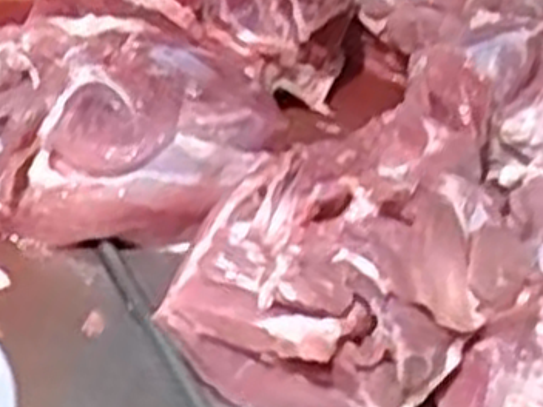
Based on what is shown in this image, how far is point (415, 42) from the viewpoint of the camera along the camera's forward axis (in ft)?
3.300

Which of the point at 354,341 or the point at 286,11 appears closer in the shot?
the point at 354,341

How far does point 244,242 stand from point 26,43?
25.1 cm

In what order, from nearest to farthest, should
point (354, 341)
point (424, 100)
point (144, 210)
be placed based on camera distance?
1. point (354, 341)
2. point (144, 210)
3. point (424, 100)

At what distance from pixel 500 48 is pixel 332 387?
32.0 centimetres

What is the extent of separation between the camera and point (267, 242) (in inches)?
30.54

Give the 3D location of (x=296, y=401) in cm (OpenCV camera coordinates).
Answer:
(1.5, 12.2, 70.8)

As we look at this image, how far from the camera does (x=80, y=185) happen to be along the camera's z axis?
804 millimetres

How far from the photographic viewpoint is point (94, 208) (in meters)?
0.800

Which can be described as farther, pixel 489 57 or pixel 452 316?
pixel 489 57

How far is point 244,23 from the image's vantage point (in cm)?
96.6

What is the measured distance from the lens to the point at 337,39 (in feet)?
3.221

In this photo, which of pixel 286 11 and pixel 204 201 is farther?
pixel 286 11

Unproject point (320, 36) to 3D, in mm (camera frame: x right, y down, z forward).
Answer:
(41, -142, 969)

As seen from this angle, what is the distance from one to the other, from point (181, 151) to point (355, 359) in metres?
0.205

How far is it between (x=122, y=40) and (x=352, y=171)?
8.65 inches

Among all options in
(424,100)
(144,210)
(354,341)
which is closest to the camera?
(354,341)

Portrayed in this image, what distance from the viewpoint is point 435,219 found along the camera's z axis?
752 mm

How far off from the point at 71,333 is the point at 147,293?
0.059 metres

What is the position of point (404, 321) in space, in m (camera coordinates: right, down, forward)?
(0.082, 0.073, 0.717)

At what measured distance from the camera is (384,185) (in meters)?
0.765

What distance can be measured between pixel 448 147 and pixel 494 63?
9.2cm

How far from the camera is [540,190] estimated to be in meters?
0.819
